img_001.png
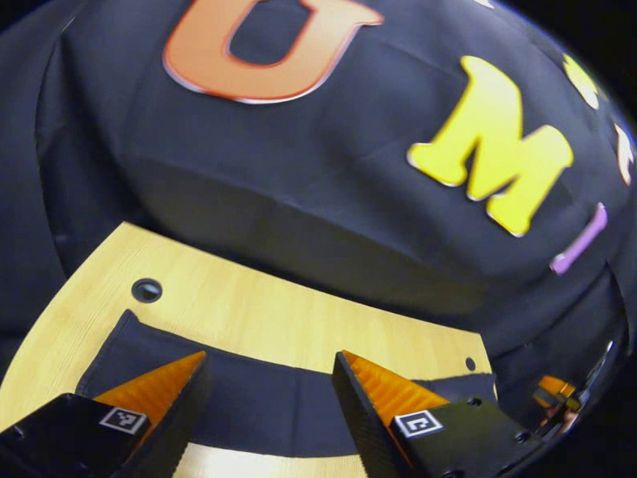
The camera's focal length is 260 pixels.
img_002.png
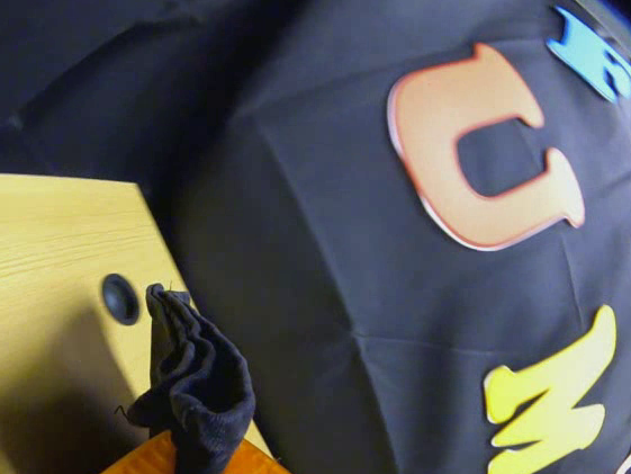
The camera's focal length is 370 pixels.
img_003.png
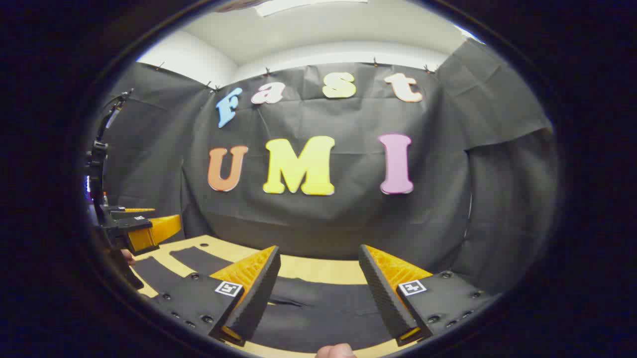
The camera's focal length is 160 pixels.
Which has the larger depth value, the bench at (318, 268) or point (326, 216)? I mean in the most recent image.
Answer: That's point (326, 216).
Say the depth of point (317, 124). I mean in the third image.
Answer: Estimated at 0.783 m.
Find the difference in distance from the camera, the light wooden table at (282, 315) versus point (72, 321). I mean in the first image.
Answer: The light wooden table at (282, 315) sits 0.232 m further back.
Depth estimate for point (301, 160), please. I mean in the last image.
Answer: Somewhere near 0.772 m.
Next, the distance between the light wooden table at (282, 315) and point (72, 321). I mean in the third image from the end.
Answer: Approximately 0.377 m.
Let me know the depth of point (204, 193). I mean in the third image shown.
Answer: Maybe 0.882 m.
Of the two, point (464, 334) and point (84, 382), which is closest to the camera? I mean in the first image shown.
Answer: Going with point (84, 382).
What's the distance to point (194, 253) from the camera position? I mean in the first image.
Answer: That's 0.487 m.
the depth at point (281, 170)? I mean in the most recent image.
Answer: It's about 0.787 m away.
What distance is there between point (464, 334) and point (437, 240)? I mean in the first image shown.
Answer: Around 0.477 m.
